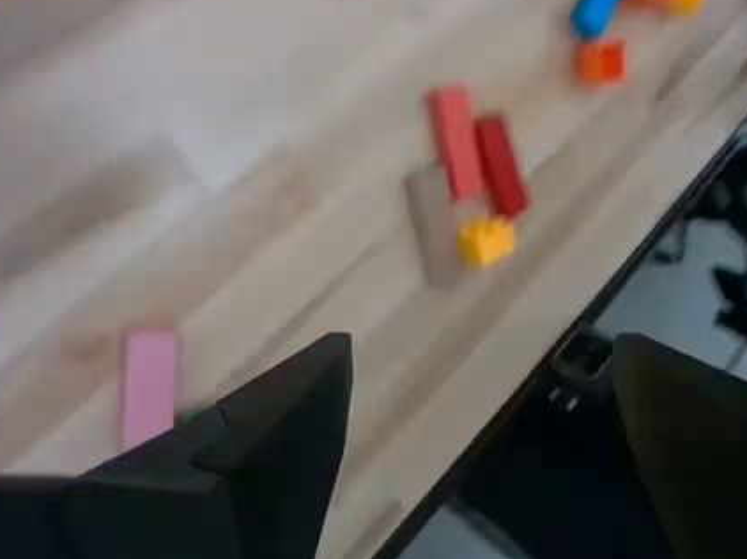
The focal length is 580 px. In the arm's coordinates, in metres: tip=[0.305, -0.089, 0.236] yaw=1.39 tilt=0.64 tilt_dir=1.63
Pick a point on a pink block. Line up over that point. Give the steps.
Pink block: pixel (151, 345)
Where the gripper would land: (182, 215)
Offset right in the picture ~ -0.022 m
Offset up in the picture ~ -0.069 m
Picture right, in the arm's axes = (cos(yaw), sin(yaw)) = (cos(1.39), sin(1.39)) = (0.180, 0.984)
Picture up, in the arm's axes = (-sin(yaw), cos(yaw)) = (-0.984, 0.180)
Move = offset right * picture right + offset up * picture up = -0.022 * (0.180, 0.984) + (-0.069) * (-0.984, 0.180) = (0.064, -0.034) m
Target = tip + move = (0.305, -0.089) + (0.064, -0.034) = (0.369, -0.123) m
Distance to move = sqrt(0.064**2 + (-0.034)**2) = 0.072 m
Lined up before moving (within 0.02 m)? 0.072 >= 0.02, so no
